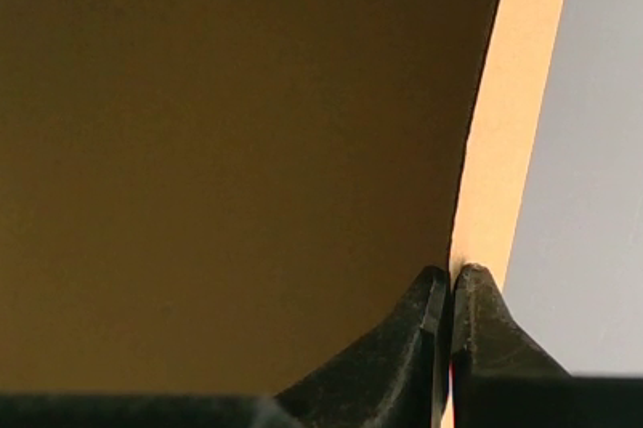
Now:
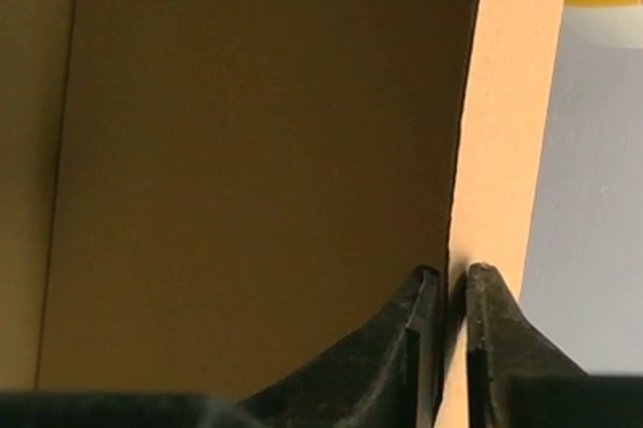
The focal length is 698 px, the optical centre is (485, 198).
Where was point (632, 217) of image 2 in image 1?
[576, 91]
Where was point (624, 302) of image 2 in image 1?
[559, 175]
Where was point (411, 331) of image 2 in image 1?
on the gripper
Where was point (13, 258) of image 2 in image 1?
out of view
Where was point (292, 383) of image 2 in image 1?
on the gripper
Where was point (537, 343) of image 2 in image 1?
on the gripper
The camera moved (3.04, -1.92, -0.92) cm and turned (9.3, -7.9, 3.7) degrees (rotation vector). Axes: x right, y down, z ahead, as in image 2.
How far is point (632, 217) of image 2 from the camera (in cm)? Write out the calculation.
Match in image 1: (576, 91)
Lens distortion: small
Corrected for the turn = (576, 91) rotated by (-9.3, 7.9, -3.7) degrees = (671, 195)
Disparity in x = 671 - 632 = 39 px
Pixels from centre = 671 - 485 = 186 px
Depth = (focal length · move right - pixels from centre · move ahead) / disparity = (698 · 3.04 - 186 · (-0.92)) / 39 = (2121.92 - (-171.12)) / 39 = 2293.04 / 39 = 58.8 cm
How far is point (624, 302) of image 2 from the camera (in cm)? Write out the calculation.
Match in image 1: (559, 175)
Lens distortion: small
Corrected for the turn = (559, 175) rotated by (-9.3, 7.9, -3.7) degrees = (662, 282)
Disparity in x = 662 - 624 = 38 px
Pixels from centre = 662 - 485 = 177 px
Depth = (focal length · move right - pixels from centre · move ahead) / disparity = (698 · 3.04 - 177 · (-0.92)) / 38 = (2121.92 - (-162.84)) / 38 = 2284.76 / 38 = 60.1 cm
